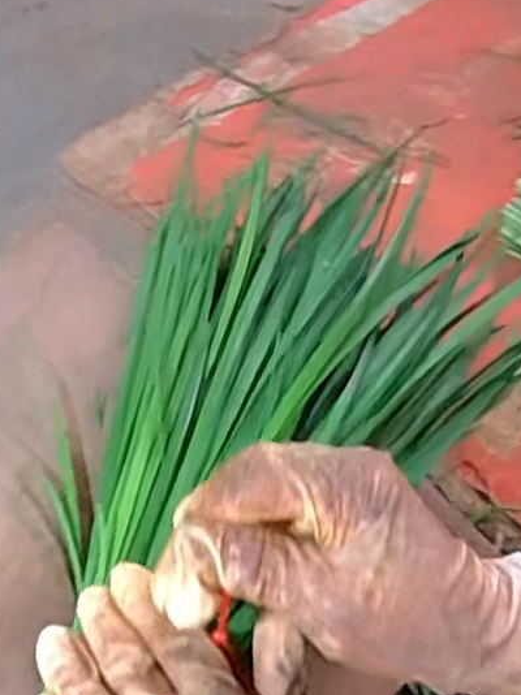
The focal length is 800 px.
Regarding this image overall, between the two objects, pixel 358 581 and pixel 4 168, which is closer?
pixel 358 581

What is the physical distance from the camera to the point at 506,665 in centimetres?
26.7

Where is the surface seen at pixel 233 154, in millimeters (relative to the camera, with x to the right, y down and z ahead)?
(-34, -242, 1005)

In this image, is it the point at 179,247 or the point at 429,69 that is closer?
the point at 179,247

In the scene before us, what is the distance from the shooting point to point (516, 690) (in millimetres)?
268

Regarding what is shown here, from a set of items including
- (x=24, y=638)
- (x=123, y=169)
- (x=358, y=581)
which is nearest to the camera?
(x=358, y=581)

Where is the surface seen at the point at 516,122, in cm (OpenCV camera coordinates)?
(34.0, -30.0, 109.1)

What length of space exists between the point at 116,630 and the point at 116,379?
0.191 metres

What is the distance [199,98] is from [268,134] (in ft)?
0.355

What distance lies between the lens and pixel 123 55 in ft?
3.697

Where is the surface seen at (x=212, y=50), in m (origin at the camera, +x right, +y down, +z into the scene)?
(-0.069, -0.425, 1.146)

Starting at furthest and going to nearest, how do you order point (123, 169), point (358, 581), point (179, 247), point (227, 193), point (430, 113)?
point (430, 113), point (123, 169), point (227, 193), point (179, 247), point (358, 581)

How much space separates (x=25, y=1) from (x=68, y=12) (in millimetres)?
109

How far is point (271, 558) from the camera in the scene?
260 millimetres

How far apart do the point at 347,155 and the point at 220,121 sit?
16.6 centimetres

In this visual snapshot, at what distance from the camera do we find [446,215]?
1.026 m

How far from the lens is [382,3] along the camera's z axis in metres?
1.194

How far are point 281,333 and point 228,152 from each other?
0.605 m

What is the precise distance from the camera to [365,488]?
26.0 centimetres

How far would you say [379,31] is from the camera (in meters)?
1.172

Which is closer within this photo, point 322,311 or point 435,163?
point 322,311

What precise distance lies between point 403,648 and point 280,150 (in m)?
0.835

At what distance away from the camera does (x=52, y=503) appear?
1.446 ft
